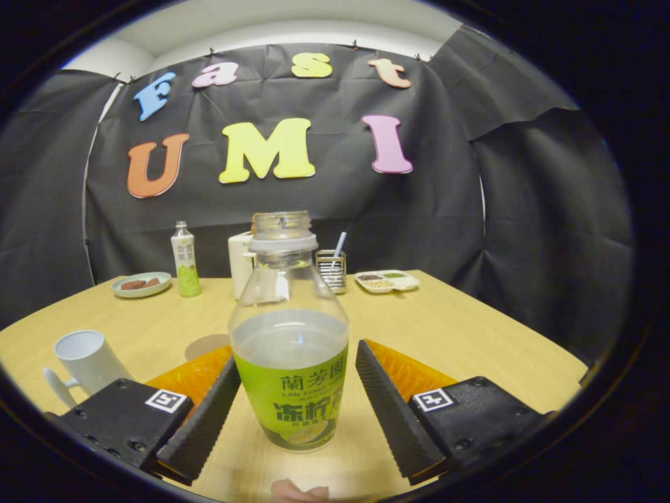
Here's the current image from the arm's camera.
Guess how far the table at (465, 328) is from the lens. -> 31.1 cm
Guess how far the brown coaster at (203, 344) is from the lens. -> 27.2 cm
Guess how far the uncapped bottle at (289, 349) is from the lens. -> 9.0 cm
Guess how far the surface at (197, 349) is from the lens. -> 25.4 cm
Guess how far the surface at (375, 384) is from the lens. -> 10.2 cm
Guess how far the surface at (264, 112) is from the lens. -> 67.1 cm
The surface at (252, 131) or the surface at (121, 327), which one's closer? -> the surface at (121, 327)
